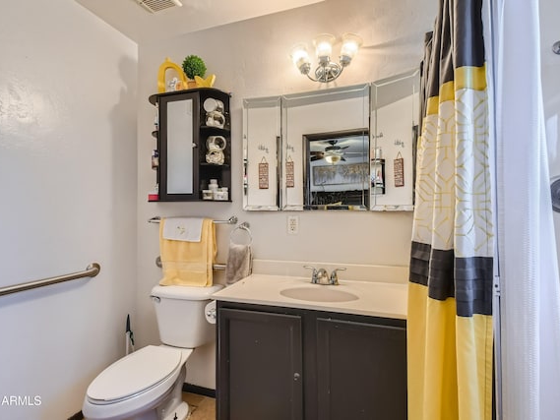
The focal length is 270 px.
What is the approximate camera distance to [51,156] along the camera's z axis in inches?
58.9

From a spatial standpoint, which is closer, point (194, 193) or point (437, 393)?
point (437, 393)

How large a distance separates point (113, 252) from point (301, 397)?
1475mm

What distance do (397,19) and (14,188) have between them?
6.93 ft

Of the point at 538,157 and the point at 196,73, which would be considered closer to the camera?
the point at 538,157

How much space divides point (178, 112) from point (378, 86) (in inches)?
46.8

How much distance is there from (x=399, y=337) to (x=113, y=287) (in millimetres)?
1755

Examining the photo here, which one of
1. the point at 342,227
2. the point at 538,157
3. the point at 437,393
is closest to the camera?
the point at 538,157

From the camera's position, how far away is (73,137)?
5.26 feet

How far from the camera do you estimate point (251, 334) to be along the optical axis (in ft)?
4.07

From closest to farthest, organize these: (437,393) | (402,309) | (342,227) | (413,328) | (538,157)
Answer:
(538,157)
(437,393)
(413,328)
(402,309)
(342,227)

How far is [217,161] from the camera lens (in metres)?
1.68

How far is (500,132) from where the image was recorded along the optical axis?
617mm

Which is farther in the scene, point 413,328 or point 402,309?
point 402,309

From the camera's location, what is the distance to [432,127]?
80cm

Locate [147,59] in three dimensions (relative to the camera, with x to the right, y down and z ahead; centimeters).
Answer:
(-95, -108, 197)

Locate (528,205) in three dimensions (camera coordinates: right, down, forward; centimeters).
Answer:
(53, -1, 58)

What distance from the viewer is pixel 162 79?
1.78 m

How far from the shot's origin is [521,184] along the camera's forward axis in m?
0.58

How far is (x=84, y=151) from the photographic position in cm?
166

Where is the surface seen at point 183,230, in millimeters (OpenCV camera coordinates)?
(-613, 132, 1751)

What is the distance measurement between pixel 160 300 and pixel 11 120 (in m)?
1.17

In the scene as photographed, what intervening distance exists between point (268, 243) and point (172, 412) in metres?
1.10
